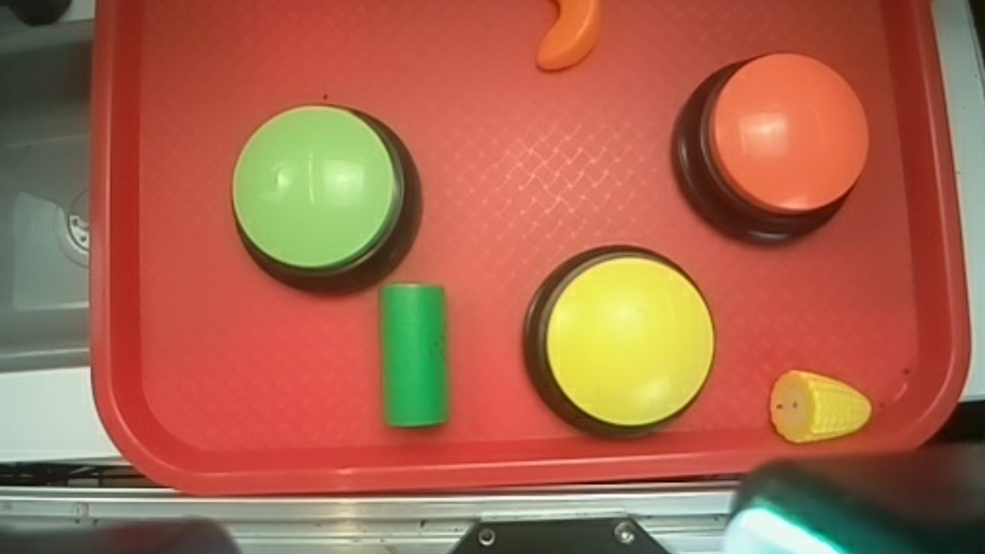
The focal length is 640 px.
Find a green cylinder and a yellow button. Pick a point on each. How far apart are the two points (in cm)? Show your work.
Green cylinder: at (416, 354), depth ≈ 28.0 cm
Yellow button: at (622, 342), depth ≈ 27.3 cm
Difference in the image plane ≈ 8.9 cm
Depth difference = 28.0 - 27.3 = 0.7 cm
Distance = sqrt(difference in the image plane^2 + depth difference^2) = sqrt(8.9^2 + 0.7^2) = 8.9 cm
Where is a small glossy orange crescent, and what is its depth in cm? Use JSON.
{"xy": [568, 6], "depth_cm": 30.2}
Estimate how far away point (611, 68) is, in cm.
31.0
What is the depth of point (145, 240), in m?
0.30
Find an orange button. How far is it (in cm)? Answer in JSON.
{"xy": [781, 139], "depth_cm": 27.5}
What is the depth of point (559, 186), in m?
0.31
